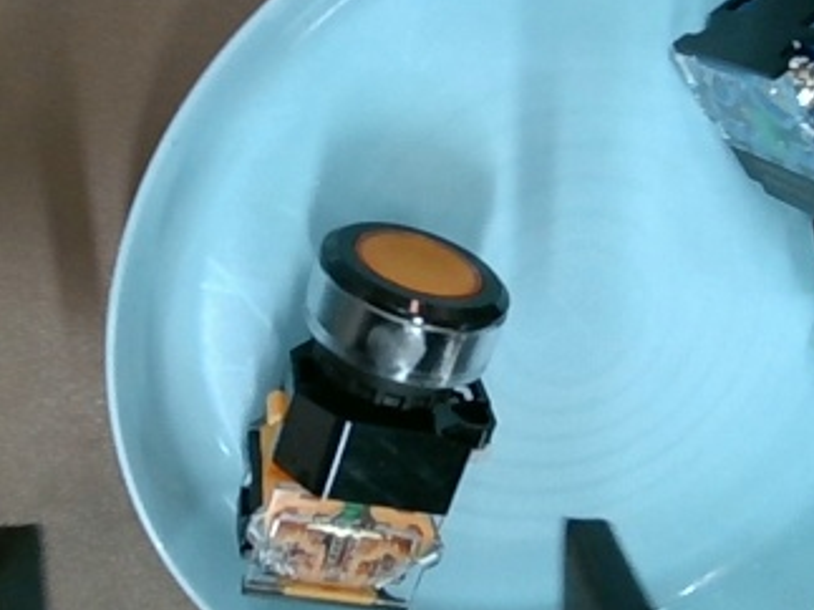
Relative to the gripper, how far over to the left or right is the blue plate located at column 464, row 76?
2.8 centimetres right
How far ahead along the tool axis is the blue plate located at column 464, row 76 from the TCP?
2.6 centimetres
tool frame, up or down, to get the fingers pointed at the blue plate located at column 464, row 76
up
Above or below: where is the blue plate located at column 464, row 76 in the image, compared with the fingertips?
above
